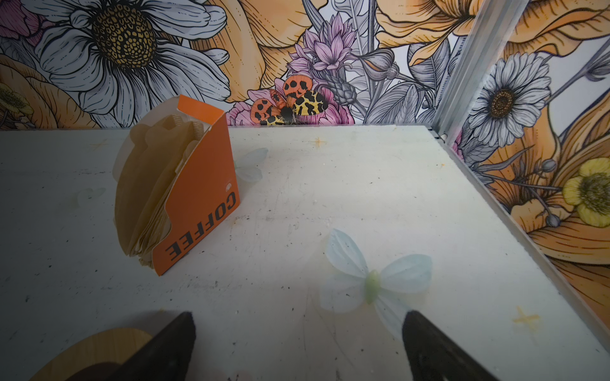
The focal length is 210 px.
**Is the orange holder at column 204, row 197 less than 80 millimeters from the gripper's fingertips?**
nope

